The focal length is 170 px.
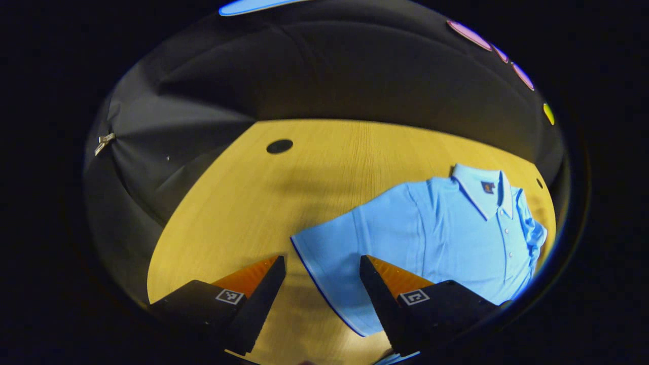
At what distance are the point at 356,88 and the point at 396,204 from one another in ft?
0.801

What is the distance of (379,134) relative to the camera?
30.6 cm

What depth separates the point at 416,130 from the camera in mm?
325

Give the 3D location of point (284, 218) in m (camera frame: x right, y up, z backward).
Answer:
(-0.050, -0.042, -0.180)

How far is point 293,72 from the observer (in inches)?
8.83

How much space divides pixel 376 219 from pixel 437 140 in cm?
28.2

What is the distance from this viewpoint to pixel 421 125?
31.4cm

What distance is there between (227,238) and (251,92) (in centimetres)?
32.3

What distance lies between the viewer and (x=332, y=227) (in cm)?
17.1

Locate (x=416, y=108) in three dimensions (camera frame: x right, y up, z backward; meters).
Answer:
(0.183, 0.183, -0.266)

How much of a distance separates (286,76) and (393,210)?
314 mm

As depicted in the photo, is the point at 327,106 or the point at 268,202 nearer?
the point at 268,202

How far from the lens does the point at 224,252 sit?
0.493 ft

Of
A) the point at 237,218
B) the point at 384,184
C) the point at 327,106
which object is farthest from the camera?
the point at 327,106

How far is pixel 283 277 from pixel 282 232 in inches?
2.21

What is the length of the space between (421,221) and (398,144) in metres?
0.179

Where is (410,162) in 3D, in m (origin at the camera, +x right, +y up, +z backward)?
(0.136, 0.044, -0.243)

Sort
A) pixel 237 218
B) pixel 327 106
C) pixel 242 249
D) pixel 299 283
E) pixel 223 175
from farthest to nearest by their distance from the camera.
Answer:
pixel 327 106 > pixel 223 175 > pixel 237 218 > pixel 242 249 > pixel 299 283

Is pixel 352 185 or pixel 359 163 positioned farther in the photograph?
pixel 359 163

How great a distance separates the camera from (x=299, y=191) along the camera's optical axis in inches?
8.15

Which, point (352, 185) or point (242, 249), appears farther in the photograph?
point (352, 185)

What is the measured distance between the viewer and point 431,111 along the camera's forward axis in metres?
0.261

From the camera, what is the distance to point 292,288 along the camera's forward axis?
0.127 metres
